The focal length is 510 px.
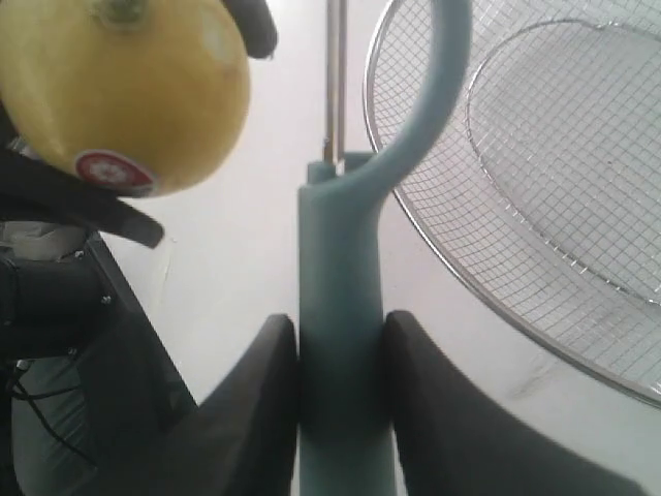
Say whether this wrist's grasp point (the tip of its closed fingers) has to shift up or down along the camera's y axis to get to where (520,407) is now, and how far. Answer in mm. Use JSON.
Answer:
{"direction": "down", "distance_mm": 76}

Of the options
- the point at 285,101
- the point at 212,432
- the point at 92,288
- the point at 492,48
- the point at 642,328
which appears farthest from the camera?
the point at 92,288

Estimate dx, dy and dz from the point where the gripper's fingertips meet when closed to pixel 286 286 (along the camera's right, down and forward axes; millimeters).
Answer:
(-34, 17, 290)

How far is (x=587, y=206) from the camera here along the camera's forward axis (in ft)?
0.995

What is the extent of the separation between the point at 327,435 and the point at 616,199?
0.853ft

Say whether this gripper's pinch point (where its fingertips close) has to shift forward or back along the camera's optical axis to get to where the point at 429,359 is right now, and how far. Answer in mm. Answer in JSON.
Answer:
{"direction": "back", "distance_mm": 30}

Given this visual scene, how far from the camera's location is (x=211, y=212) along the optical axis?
469mm

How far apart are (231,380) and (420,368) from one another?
0.109 feet

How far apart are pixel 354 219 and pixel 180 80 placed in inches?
1.84

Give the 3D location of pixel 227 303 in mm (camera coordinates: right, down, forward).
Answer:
(-88, 67, 441)

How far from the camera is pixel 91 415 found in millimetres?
508

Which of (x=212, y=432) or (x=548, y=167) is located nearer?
(x=212, y=432)

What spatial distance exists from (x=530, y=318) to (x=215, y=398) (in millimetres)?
266

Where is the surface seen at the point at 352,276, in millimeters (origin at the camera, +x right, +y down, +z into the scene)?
(5, 10, 105)

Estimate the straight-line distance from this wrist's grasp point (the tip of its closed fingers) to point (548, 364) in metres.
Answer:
0.229

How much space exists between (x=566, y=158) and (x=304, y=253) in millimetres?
259

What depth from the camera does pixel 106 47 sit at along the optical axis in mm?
99

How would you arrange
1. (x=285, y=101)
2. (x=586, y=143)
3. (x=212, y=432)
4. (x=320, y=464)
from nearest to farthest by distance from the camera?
1. (x=212, y=432)
2. (x=320, y=464)
3. (x=586, y=143)
4. (x=285, y=101)

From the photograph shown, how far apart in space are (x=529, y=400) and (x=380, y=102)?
22.7 centimetres

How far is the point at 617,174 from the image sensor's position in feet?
0.978

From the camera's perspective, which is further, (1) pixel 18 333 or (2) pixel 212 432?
(1) pixel 18 333

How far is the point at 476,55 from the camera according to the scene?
0.354 m

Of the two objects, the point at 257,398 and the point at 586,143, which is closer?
the point at 257,398

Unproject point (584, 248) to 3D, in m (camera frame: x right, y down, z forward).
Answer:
(0.149, 0.013, 0.301)

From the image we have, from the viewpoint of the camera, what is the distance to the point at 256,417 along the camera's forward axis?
8.3 centimetres

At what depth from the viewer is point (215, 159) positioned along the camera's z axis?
4.93 inches

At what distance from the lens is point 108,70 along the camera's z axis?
0.101 metres
